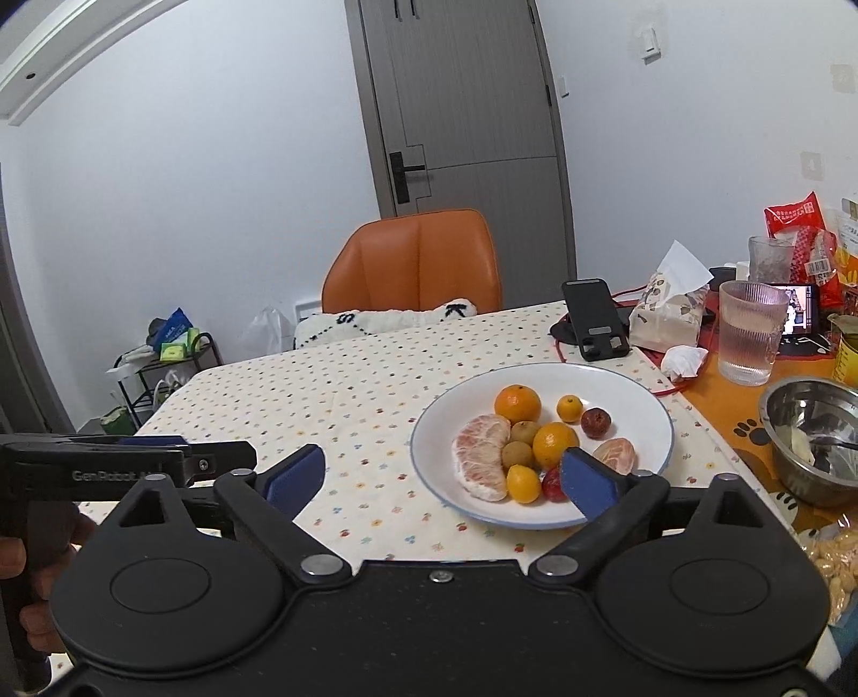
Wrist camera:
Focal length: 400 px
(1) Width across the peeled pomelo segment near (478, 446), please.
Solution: 1.5 inches
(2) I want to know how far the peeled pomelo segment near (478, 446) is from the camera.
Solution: 12.3 inches
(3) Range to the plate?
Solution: 11.9 inches
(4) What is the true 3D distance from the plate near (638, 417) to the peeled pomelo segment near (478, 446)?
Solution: 5.4 inches
